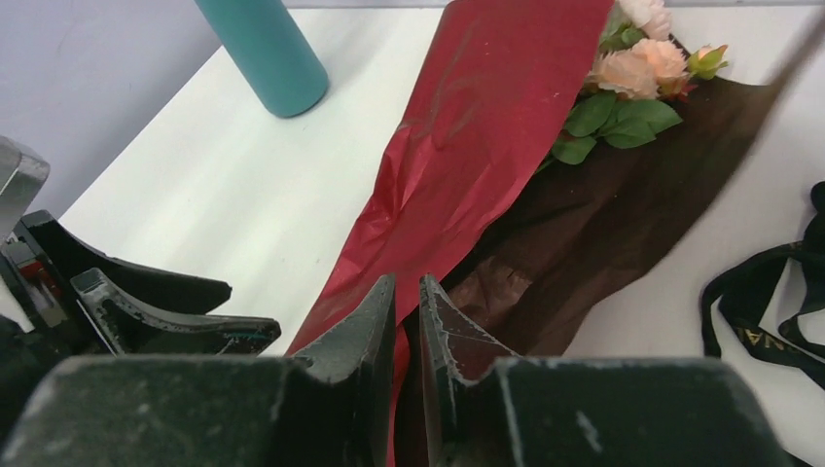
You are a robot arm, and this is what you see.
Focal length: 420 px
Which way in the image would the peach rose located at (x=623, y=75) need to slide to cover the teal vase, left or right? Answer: left
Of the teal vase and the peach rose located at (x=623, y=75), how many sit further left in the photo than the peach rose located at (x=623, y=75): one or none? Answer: one
